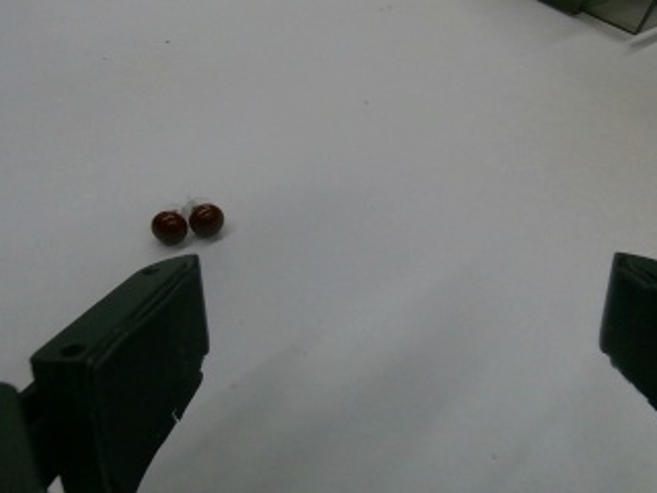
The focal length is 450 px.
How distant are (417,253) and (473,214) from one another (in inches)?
1.28

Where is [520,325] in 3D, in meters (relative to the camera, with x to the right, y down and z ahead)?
(0.063, 0.026, 0.143)

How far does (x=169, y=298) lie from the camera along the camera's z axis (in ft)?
0.26

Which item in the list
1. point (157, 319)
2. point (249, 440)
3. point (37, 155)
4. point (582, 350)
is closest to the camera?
point (157, 319)

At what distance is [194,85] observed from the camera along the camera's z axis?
0.713 ft

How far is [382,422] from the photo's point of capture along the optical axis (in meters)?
0.12

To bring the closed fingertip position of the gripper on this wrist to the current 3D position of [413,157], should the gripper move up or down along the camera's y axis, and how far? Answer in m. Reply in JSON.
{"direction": "up", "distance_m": 0.047}

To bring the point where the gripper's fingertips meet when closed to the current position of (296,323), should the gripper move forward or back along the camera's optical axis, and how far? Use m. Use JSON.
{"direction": "forward", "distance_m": 0.027}

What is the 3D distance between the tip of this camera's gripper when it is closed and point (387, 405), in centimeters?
3.9

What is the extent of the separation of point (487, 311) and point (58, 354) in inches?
4.84

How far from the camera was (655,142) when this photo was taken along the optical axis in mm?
213

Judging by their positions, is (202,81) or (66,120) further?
(202,81)

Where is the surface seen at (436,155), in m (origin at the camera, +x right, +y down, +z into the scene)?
(0.048, -0.041, 0.196)

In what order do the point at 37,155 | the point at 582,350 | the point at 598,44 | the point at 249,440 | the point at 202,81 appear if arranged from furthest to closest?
the point at 598,44 > the point at 202,81 > the point at 37,155 > the point at 582,350 > the point at 249,440

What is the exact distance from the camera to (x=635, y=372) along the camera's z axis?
0.254 feet

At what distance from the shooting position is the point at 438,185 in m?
0.18

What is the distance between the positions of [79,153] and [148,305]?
0.14 meters

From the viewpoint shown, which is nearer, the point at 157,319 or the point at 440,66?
the point at 157,319

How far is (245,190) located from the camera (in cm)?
17.5

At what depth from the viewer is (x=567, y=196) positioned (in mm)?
184

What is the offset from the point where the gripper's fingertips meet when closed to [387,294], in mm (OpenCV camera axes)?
(3, 9, 35)

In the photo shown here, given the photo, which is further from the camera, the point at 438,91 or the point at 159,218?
the point at 438,91

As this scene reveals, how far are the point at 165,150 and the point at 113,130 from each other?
27 mm

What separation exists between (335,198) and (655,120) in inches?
7.31

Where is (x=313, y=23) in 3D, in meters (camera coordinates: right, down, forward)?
(-0.009, -0.133, 0.267)

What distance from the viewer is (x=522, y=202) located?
180 mm

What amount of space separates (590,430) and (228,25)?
0.26 metres
